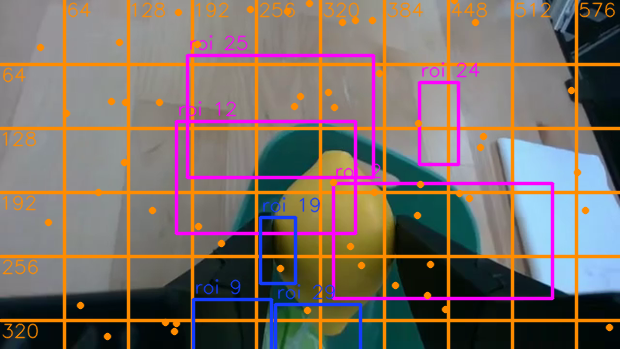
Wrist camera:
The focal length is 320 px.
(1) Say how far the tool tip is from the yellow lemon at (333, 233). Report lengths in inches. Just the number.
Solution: 0.7
